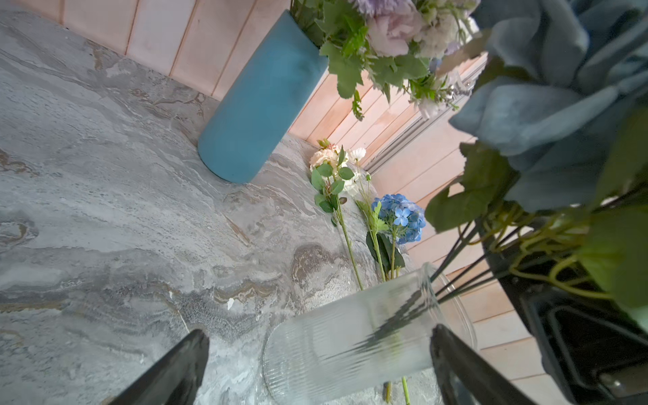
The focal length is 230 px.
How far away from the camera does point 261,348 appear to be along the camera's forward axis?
10.29 inches

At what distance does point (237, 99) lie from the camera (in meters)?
0.288

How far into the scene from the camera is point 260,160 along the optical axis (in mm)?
348

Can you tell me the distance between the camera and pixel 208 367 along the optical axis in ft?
0.715

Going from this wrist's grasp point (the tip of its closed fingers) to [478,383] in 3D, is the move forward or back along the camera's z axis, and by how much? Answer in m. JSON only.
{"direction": "back", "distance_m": 0.028}

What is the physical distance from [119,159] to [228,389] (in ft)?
0.864

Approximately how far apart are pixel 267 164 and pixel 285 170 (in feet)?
0.159

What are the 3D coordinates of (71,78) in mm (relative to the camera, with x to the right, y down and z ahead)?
(-297, -149, 274)

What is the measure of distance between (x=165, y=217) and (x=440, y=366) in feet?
0.949

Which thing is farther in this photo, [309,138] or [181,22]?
[309,138]

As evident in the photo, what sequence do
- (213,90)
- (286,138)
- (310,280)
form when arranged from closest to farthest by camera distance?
(310,280) → (213,90) → (286,138)

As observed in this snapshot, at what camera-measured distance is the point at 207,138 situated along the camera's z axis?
1.052ft

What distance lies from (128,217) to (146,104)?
0.182 meters

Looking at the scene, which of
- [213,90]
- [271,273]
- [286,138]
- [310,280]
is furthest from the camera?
[286,138]

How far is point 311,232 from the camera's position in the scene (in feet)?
1.439

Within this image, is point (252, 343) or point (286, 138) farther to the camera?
point (286, 138)

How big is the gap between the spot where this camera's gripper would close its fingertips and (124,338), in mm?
193

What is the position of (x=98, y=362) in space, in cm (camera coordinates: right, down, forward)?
(-16.8, 10.9, 17.3)

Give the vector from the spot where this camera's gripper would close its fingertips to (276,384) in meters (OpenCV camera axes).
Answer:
(-0.043, 0.123, 0.146)

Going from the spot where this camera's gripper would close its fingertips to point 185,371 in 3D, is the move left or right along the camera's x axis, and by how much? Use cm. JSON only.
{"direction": "left", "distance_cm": 4.4}

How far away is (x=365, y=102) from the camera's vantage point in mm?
664

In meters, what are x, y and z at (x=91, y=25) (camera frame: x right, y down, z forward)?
(-0.336, -0.256, 0.337)

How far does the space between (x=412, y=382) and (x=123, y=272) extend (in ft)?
1.545

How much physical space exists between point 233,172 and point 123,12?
27.9 cm

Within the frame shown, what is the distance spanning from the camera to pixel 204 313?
0.789ft

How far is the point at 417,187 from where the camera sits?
0.820 meters

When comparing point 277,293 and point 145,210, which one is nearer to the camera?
point 145,210
